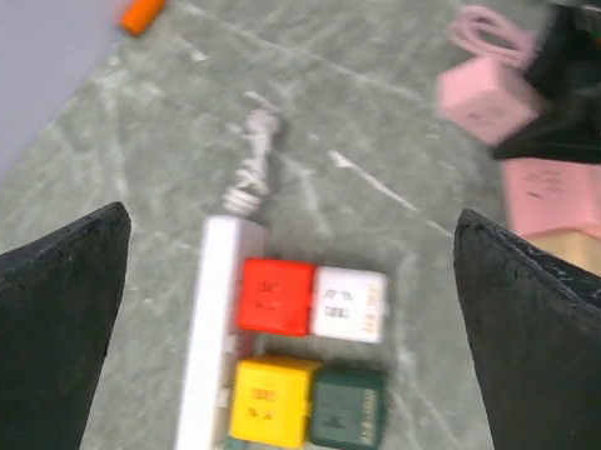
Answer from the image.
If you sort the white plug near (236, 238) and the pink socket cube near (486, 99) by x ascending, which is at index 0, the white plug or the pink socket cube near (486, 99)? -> the white plug
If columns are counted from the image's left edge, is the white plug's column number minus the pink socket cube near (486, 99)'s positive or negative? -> negative
